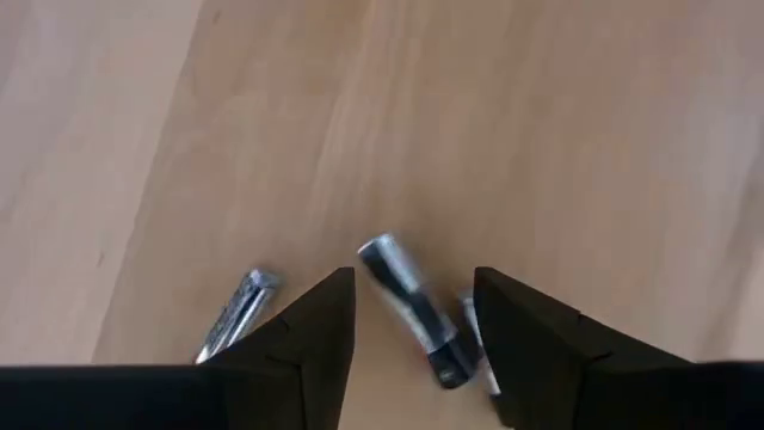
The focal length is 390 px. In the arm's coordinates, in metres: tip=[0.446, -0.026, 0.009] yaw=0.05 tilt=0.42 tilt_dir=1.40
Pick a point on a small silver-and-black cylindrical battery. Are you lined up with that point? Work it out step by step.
Small silver-and-black cylindrical battery: pixel (411, 312)
Spot straight below the gripper: (420, 286)
Error right in the image ≈ -0.002 m
Error up in the image ≈ -0.007 m
Image right, in the arm's axes = (cos(yaw), sin(yaw)) = (cos(0.05), sin(0.05)) = (0.999, 0.050)
Image up, in the arm's axes = (-sin(yaw), cos(yaw)) = (-0.050, 0.999)
Move = error right · image right + error up · image up = -0.002 · (0.999, 0.050) + (-0.007) · (-0.050, 0.999) = (-0.002, -0.007) m
New position = tip + move = (0.446, -0.026) + (-0.002, -0.007) = (0.444, -0.033) m
Length of the move = √((-0.002)² + (-0.007)²) = 0.007 m
Lined up (within 0.02 m)? 0.007 < 0.02, so yes
